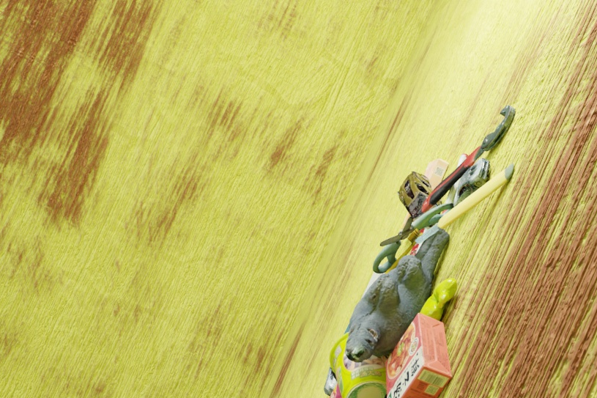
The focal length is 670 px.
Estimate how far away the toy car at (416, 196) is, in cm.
132.5
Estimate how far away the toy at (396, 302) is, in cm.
101.9
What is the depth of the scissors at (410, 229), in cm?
114.0
